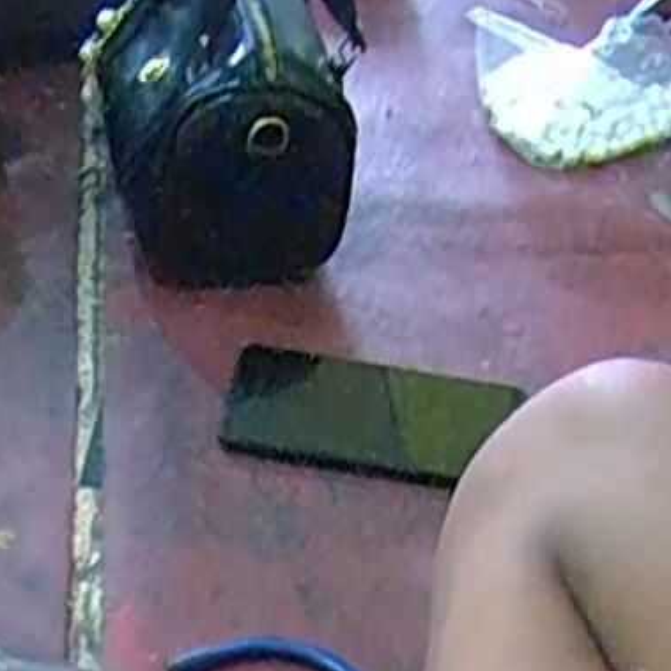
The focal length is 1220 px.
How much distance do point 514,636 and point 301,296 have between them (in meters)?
0.363

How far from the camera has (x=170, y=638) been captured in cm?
57.7

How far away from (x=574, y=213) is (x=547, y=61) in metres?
0.135

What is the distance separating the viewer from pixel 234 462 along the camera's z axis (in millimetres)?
662

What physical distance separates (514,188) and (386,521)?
1.064 ft

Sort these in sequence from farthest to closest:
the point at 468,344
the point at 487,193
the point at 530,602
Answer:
the point at 487,193
the point at 468,344
the point at 530,602

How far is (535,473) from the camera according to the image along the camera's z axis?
0.466 m

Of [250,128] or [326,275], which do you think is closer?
[250,128]

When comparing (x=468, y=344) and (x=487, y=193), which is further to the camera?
(x=487, y=193)

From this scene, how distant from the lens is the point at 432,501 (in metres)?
0.644

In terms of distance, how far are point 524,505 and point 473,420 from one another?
21.6 cm

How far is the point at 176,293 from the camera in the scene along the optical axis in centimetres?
74.5

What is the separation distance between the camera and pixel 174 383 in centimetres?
69.6

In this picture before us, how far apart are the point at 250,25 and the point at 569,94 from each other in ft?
1.051

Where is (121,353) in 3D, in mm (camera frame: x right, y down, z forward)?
(-125, 10, 711)

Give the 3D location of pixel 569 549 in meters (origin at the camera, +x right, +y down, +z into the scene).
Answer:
(0.085, 0.078, 0.444)

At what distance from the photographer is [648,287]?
2.684ft

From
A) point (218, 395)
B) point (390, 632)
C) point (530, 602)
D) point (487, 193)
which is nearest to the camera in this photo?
point (530, 602)

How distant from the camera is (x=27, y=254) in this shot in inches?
30.65

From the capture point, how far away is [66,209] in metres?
0.818

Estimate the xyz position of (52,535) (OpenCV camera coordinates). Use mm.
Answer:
(-143, 101, 614)

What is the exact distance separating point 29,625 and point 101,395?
0.157m

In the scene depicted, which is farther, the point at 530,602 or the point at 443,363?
the point at 443,363
